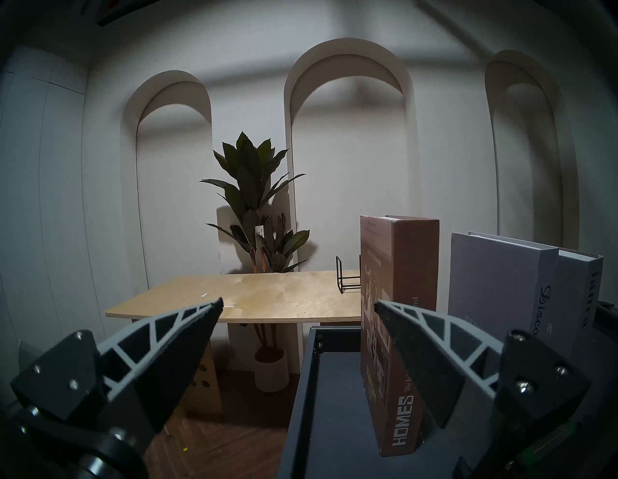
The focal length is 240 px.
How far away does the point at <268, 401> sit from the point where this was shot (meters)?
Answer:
1.317m.
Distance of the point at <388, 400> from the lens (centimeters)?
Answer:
22.4cm.
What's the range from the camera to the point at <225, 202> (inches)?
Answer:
59.7in.
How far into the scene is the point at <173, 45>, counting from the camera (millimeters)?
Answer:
1429mm.
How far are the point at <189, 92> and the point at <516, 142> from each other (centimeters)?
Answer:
245.9cm.
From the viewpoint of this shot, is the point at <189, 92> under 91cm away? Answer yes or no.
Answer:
No.
